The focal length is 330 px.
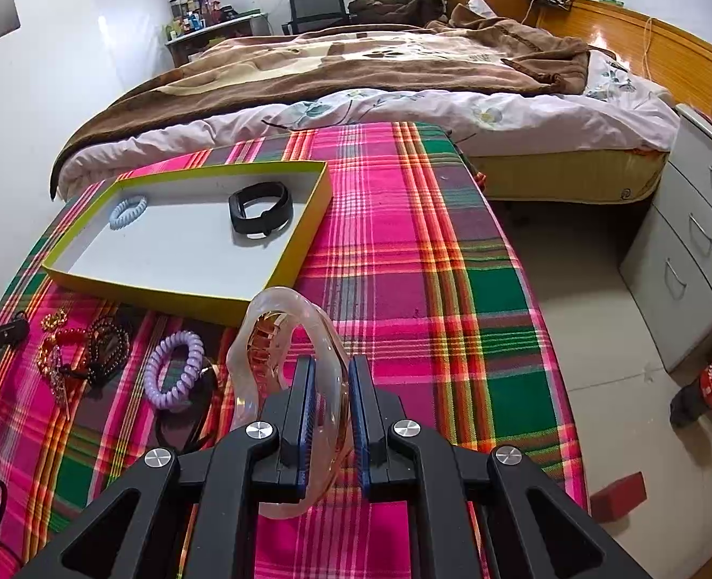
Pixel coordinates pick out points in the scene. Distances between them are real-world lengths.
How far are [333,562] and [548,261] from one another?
978mm

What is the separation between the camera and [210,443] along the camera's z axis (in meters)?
0.153

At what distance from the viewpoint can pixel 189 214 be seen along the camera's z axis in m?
0.290

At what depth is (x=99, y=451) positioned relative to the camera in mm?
144

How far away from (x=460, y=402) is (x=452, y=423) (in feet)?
0.041

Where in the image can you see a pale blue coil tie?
[127, 212]

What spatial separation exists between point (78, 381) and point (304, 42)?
159.9 cm

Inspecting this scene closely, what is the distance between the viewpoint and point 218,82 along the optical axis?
81.0cm

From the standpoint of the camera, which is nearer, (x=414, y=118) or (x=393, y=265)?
(x=393, y=265)

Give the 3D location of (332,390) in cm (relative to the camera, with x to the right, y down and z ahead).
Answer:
(-0.8, 3.4, 10.9)

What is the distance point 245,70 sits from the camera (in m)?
0.859

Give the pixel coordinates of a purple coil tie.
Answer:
[174, 371]

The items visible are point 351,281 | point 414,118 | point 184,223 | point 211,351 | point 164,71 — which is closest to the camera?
point 211,351

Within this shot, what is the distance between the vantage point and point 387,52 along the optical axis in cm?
93.9

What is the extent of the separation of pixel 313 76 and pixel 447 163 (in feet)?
2.139

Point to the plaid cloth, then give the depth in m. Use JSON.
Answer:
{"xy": [417, 266], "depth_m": 0.225}

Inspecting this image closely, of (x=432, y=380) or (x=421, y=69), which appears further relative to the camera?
(x=421, y=69)

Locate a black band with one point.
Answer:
[261,211]

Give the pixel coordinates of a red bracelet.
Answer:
(68, 338)

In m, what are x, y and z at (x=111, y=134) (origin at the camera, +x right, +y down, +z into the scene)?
(-0.625, -0.403, 0.611)

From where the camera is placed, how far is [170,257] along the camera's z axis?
0.252 metres

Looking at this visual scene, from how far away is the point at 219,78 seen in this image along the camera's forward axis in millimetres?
823
